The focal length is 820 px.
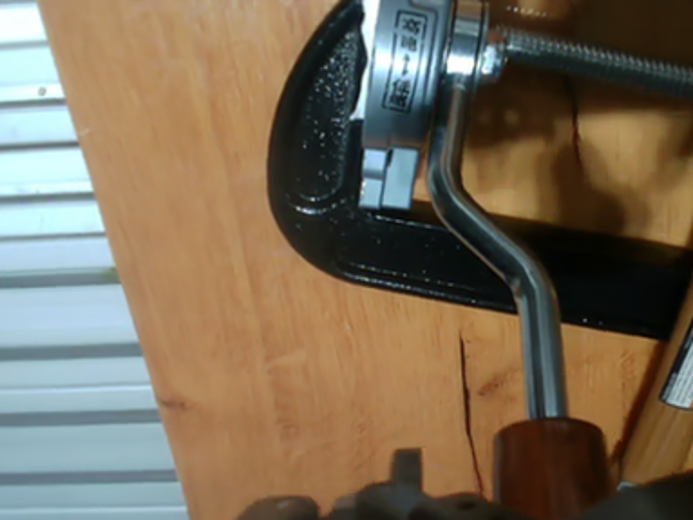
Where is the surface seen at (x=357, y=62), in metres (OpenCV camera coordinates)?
(0.005, -0.079, 0.330)

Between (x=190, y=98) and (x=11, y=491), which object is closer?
(x=190, y=98)

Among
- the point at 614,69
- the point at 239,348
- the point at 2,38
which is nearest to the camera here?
the point at 614,69

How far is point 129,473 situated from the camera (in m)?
0.488

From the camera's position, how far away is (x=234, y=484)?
1.572 ft

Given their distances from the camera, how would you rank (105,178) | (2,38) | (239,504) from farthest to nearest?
1. (239,504)
2. (105,178)
3. (2,38)

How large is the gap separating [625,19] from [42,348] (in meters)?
0.332

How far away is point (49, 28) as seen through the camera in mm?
358

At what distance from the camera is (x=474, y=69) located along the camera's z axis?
275mm

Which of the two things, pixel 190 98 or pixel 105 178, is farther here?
pixel 105 178

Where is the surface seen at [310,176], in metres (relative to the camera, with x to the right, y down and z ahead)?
(-0.016, -0.037, 0.362)

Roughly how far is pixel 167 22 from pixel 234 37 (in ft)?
0.092

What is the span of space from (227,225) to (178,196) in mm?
26

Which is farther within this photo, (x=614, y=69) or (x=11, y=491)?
(x=11, y=491)

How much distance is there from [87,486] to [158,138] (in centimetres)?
23.3

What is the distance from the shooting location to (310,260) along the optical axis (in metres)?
0.387

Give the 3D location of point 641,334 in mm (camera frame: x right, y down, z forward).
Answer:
(143, 36, 387)

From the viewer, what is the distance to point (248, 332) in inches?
16.72

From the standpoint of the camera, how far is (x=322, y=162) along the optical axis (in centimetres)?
35.7

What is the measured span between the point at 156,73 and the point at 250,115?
0.043 metres

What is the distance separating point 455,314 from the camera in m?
0.406

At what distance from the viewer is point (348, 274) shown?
0.389 metres

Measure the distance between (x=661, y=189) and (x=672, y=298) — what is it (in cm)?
5.3
